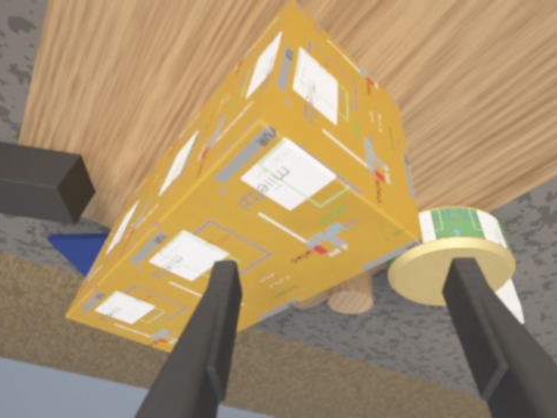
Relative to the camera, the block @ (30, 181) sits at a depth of 230 millimetres.
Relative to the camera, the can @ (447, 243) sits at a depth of 224 millimetres.
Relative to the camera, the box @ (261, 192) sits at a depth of 120 millimetres.
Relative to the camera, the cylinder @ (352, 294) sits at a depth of 291 millimetres.
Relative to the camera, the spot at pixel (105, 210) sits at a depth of 293 millimetres.
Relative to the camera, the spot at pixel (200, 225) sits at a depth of 137 millimetres.
